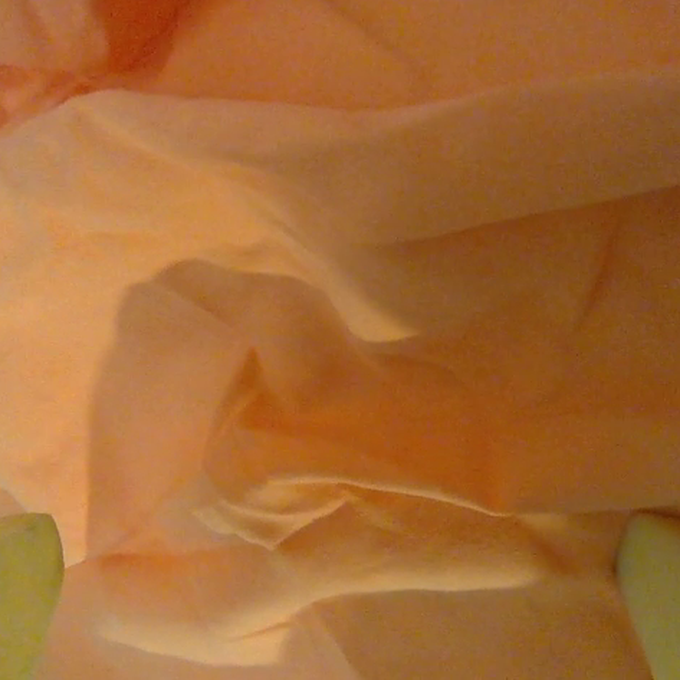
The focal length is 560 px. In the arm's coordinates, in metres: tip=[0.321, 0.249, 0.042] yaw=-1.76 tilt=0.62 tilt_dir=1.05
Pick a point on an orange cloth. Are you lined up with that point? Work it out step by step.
Orange cloth: at (436, 357)
Going straight down, the gripper lands at: (368, 518)
Error right in the image: about 0.009 m
Error up in the image: about 0.030 m
Image right, in the arm's axes = (cos(yaw), sin(yaw)) = (cos(-1.76), sin(-1.76)) = (-0.188, -0.982)
Image up, in the arm's axes = (-sin(yaw), cos(yaw)) = (0.982, -0.188)
Move = error right * image right + error up * image up = 0.009 * (-0.188, -0.982) + 0.030 * (0.982, -0.188) = (0.028, -0.014) m
Goal = tip + move = (0.321, 0.249) + (0.028, -0.014) = (0.349, 0.235) m
Distance to move = sqrt(0.028^2 + (-0.014)^2) = 0.031 m
Lined up (within 0.02 m)? 0.031 >= 0.02, so no
